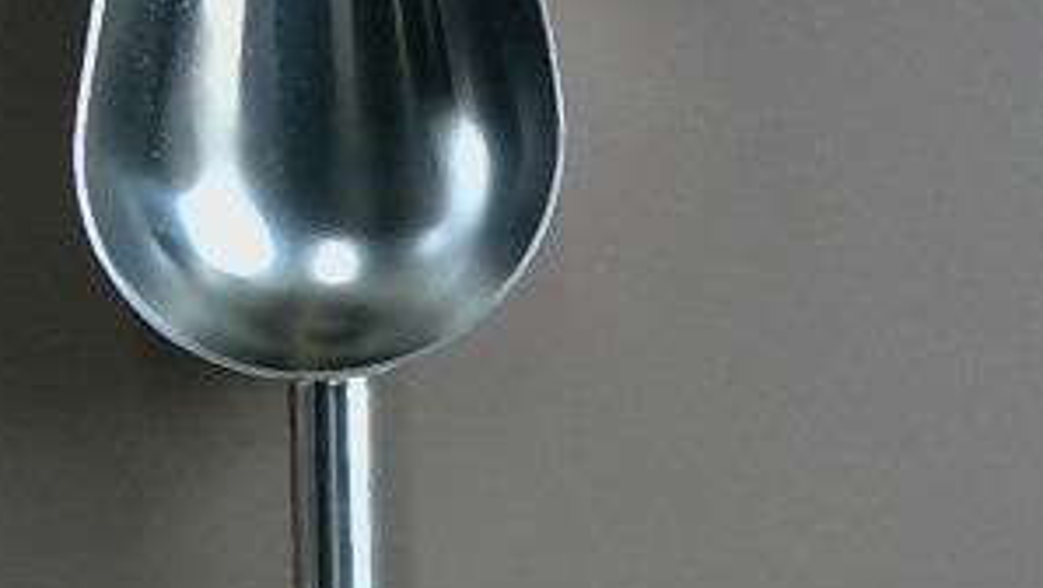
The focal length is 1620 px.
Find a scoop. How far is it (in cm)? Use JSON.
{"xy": [320, 110], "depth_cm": 33.8}
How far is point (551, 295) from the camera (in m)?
0.359
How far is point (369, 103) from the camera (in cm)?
33.8
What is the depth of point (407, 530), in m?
0.362
